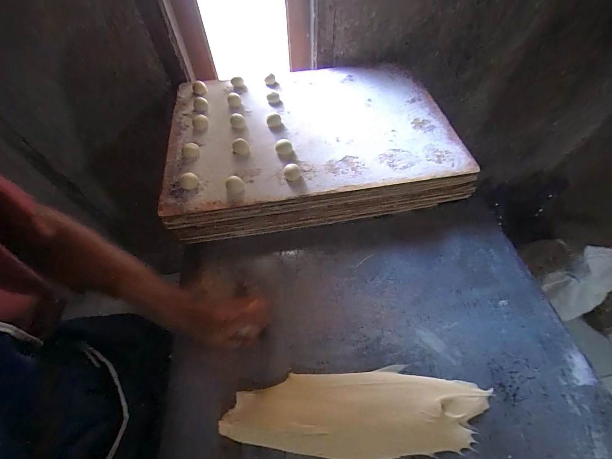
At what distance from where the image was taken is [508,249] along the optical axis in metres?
0.522

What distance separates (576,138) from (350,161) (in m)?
1.316

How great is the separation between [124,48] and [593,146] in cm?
179.8

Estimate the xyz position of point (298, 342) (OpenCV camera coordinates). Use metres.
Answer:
(-0.012, 0.179, 0.436)

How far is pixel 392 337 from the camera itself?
436 millimetres

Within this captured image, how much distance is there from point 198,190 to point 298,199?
0.611ft

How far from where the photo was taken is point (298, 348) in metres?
0.431

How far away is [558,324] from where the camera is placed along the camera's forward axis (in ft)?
1.471

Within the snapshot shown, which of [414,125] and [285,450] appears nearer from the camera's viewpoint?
[285,450]

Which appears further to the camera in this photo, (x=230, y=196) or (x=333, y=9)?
(x=333, y=9)

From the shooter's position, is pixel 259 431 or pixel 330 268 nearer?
pixel 259 431

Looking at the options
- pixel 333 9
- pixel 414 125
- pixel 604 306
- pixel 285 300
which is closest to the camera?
pixel 285 300

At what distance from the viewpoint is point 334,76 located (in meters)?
0.729

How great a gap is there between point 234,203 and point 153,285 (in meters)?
0.183

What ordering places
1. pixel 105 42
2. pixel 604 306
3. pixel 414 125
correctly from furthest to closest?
pixel 604 306 > pixel 105 42 > pixel 414 125

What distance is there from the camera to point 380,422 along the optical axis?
36.7cm

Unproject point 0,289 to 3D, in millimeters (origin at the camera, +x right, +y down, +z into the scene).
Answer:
(-285, 56, 256)

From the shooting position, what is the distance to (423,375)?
40.6cm

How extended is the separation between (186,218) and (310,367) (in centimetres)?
32.8

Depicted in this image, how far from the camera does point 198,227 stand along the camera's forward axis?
1.696 ft

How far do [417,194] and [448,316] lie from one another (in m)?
0.237

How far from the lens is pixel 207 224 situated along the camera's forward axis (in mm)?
514

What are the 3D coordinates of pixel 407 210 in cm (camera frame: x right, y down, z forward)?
(21.5, -4.0, 58.0)
